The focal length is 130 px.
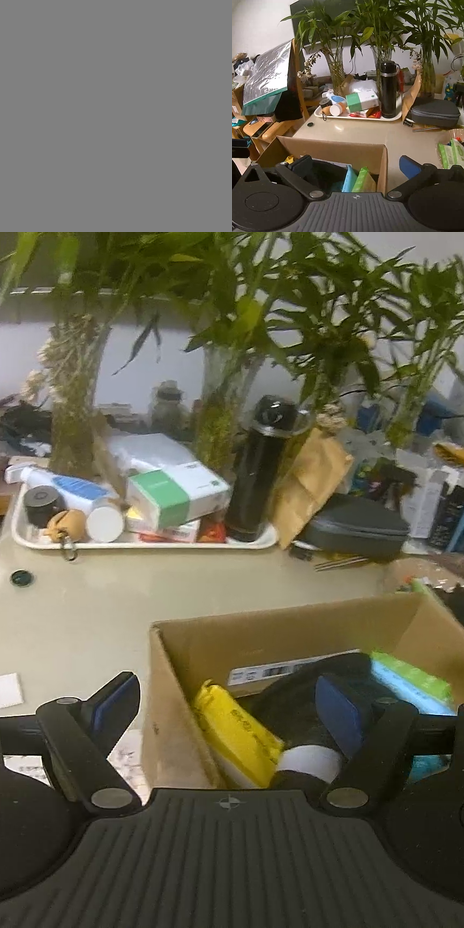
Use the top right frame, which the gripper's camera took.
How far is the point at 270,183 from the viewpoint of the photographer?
0.058m

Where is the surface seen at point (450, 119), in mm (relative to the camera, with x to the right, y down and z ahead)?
(372, 7, 385)

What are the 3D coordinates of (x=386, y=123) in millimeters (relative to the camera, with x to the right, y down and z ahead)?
(157, 31, 539)

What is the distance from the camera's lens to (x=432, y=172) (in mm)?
69

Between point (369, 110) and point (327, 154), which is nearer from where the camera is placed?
point (327, 154)

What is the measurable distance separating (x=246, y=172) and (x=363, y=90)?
623 mm

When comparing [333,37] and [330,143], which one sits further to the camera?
[333,37]

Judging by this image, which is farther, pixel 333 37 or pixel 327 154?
pixel 333 37

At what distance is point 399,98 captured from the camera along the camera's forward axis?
68.1cm

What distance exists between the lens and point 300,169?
9.6 cm

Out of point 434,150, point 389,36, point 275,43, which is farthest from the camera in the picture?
point 275,43

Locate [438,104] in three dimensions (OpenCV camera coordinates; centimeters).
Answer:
(36.1, -5.4, 44.9)

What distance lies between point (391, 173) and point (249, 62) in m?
1.334

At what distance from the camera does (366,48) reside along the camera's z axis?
1071 millimetres

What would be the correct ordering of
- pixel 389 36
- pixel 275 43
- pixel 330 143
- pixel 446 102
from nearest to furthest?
pixel 330 143
pixel 446 102
pixel 389 36
pixel 275 43

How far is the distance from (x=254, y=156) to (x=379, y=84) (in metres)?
1.075

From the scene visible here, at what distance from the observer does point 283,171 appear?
0.074 meters

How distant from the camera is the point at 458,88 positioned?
43.2 cm

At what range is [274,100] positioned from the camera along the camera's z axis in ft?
2.317

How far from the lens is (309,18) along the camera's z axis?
0.504 meters

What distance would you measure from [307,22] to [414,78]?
2.548 feet

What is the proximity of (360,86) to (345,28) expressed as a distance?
1.024ft

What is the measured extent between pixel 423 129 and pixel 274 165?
50.7cm
